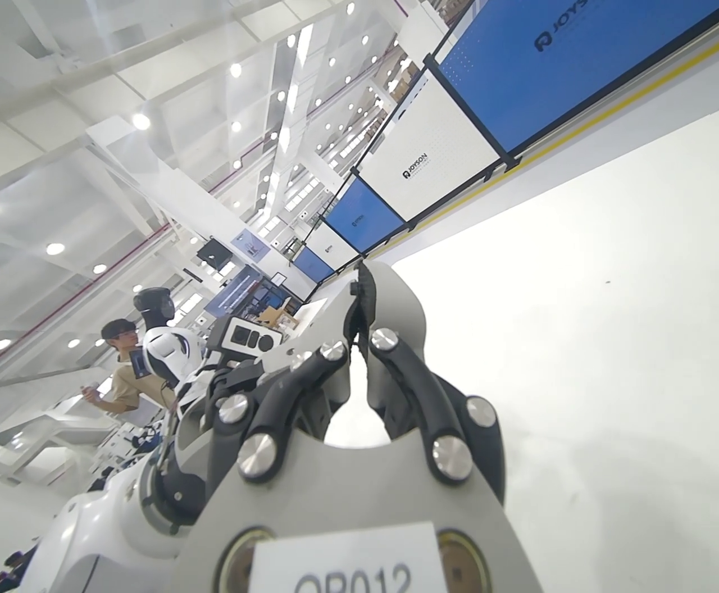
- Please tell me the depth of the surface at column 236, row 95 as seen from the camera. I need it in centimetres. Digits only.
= 413.9
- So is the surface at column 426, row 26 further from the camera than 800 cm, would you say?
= Nope.
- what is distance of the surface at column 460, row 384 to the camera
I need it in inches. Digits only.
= 11.3
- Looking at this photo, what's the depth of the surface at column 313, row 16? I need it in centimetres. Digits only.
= 377.3
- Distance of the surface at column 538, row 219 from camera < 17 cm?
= Nope.
